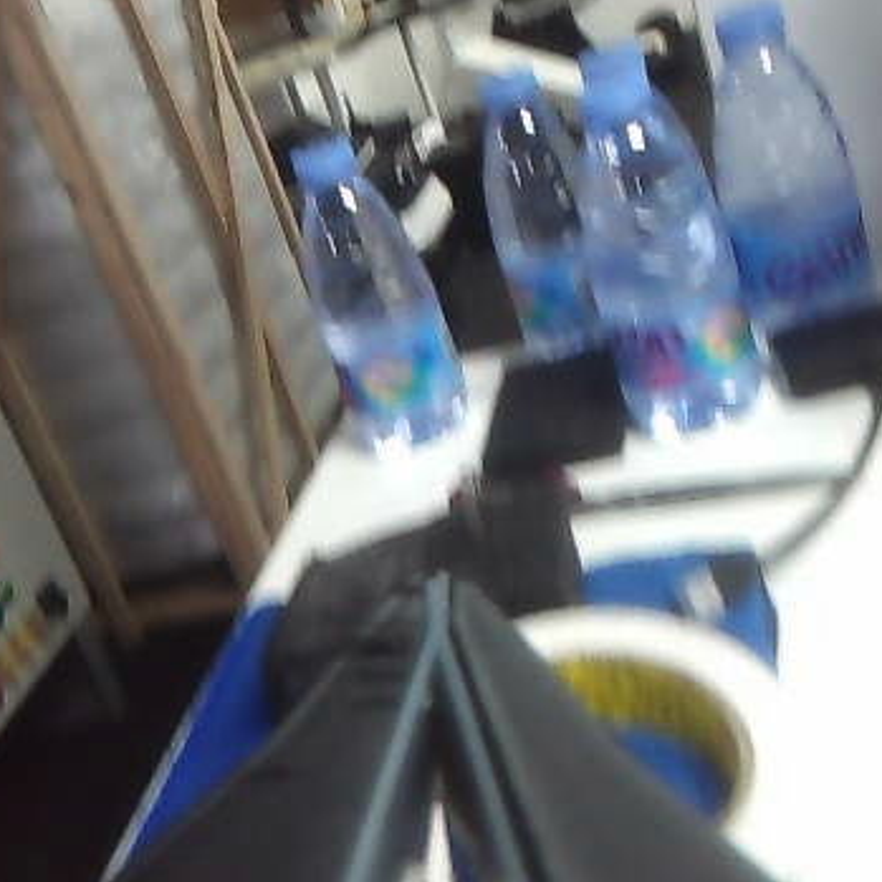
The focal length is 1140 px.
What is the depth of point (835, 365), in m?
0.533
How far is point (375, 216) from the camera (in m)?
0.631
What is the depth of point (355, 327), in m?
0.634
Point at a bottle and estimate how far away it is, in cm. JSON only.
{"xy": [387, 337], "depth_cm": 62.7}
